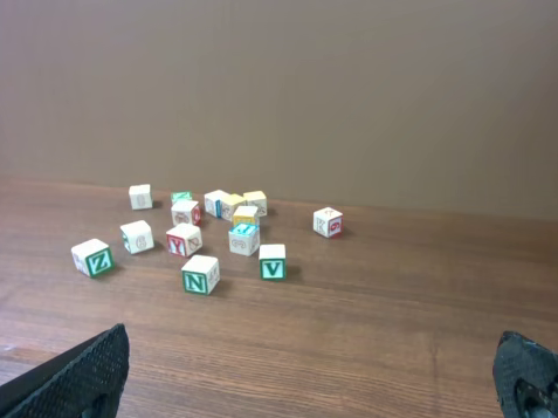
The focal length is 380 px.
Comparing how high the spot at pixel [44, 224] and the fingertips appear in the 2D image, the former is higher.
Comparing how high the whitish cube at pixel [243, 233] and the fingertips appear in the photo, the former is higher.
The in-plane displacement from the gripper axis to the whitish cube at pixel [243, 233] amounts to 8.9 centimeters left and 15.6 centimeters down.
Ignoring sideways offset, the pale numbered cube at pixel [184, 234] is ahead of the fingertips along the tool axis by 34.8 centimeters.
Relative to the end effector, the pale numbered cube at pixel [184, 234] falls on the left.
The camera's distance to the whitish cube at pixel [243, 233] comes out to 48.2 centimeters.
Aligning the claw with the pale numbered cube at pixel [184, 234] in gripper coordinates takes 16.3 centimeters left and 15.5 centimeters down.
